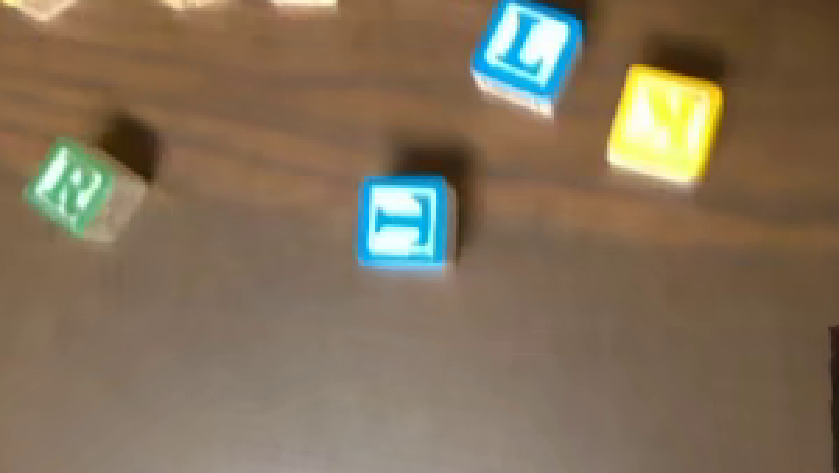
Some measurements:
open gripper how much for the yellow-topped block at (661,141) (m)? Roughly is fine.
Roughly 0.03 meters

